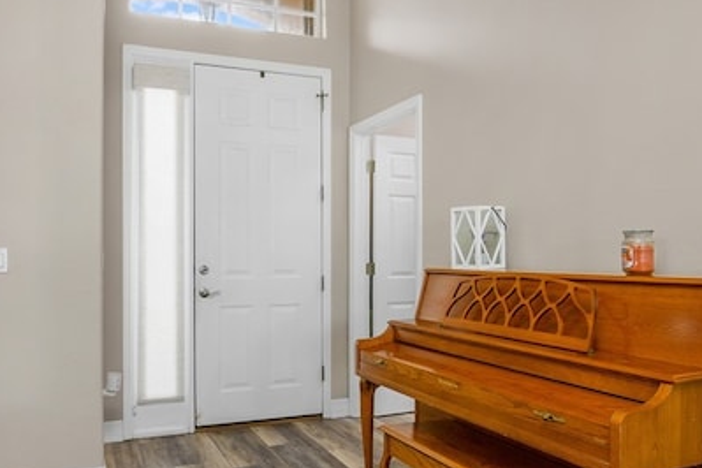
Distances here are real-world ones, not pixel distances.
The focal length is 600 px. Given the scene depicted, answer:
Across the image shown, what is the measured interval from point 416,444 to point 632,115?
144 centimetres

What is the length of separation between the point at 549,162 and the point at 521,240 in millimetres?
361

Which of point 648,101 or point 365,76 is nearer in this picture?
point 648,101

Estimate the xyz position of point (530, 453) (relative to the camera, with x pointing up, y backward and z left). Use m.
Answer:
(-0.78, -2.13, -0.64)

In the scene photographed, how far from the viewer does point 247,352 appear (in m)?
4.05

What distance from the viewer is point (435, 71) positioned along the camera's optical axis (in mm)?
3396

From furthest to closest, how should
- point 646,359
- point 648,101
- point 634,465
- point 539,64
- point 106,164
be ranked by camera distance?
point 106,164
point 539,64
point 648,101
point 646,359
point 634,465

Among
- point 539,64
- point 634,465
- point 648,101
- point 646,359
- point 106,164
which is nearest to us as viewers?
point 634,465

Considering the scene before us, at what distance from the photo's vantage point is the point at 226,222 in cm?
402

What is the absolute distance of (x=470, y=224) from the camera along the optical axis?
2953mm

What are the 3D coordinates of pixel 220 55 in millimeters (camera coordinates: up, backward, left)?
(1204, -4050, 887)

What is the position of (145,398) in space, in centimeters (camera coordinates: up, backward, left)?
(-107, -376, 134)

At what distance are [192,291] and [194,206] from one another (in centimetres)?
56

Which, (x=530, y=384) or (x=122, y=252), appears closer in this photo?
(x=530, y=384)

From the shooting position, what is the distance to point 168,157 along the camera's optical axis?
3.89 meters

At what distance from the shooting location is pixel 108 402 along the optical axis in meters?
3.66

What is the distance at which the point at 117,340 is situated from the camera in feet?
12.1

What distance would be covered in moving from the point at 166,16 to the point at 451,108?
6.65ft

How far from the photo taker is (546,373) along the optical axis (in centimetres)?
197

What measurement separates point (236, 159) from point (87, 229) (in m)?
1.39

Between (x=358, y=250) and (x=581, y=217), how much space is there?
2.09m

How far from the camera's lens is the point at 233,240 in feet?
13.2

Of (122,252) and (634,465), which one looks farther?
(122,252)
